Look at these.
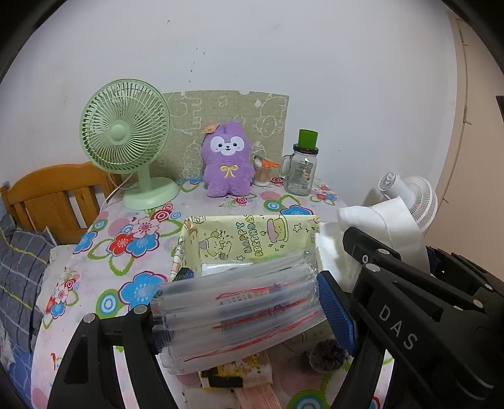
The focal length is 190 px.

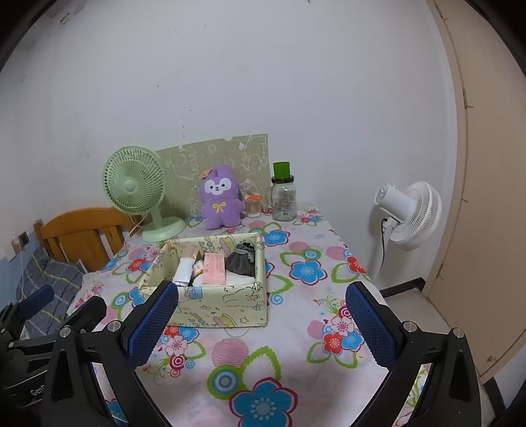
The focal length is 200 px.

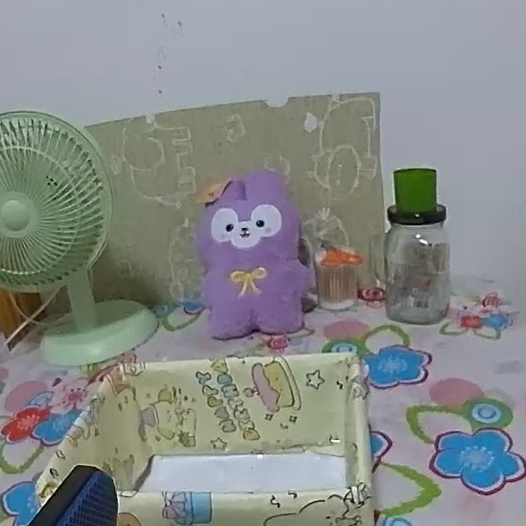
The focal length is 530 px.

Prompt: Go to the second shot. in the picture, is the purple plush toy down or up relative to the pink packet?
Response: up

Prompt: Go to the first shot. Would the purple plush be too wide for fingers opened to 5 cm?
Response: Yes

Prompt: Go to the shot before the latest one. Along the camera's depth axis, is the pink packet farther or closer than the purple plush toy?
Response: closer

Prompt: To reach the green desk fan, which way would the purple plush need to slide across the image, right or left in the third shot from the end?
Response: left

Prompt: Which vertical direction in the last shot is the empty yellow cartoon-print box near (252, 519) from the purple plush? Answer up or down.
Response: down

